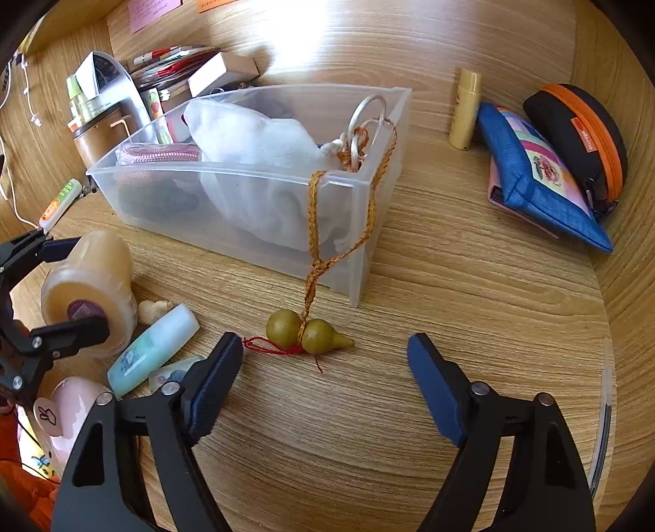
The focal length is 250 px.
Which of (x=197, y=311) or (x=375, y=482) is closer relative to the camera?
(x=375, y=482)

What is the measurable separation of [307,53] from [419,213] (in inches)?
10.56

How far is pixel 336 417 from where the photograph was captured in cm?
10.0

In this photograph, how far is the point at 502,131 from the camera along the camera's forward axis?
163mm

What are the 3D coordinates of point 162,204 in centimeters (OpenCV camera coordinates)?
(-10.8, -4.1, 13.8)

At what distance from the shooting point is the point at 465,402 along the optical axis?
61 millimetres

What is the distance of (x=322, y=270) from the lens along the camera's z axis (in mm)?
98

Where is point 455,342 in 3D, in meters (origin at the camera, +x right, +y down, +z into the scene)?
(0.068, 0.040, 0.118)

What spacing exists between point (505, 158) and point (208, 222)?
0.21 metres

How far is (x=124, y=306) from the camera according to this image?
0.11 metres

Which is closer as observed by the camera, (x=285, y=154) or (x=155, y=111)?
(x=285, y=154)

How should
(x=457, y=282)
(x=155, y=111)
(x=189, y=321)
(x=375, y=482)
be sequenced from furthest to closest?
(x=155, y=111) > (x=457, y=282) > (x=189, y=321) > (x=375, y=482)

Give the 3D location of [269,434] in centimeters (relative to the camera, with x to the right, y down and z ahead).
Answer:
(-2.6, 7.7, 9.5)

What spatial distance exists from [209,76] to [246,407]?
0.36 m

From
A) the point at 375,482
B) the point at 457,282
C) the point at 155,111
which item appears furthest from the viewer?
the point at 155,111

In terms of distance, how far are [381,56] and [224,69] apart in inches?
7.60

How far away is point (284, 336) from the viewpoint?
0.11 metres

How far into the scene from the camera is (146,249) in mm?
174

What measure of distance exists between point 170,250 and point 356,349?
154mm

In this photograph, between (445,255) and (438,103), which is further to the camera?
(438,103)

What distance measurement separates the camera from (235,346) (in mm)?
100

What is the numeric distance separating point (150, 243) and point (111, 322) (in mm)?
95

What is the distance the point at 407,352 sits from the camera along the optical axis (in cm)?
10.8
